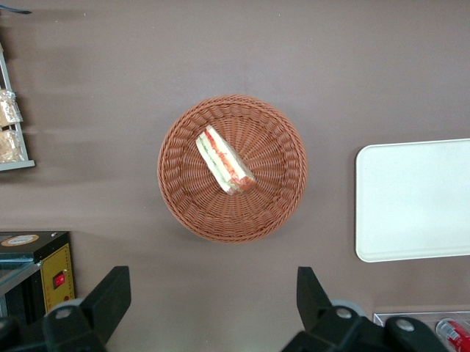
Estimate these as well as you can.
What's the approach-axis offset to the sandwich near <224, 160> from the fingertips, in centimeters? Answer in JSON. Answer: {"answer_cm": 36.3}
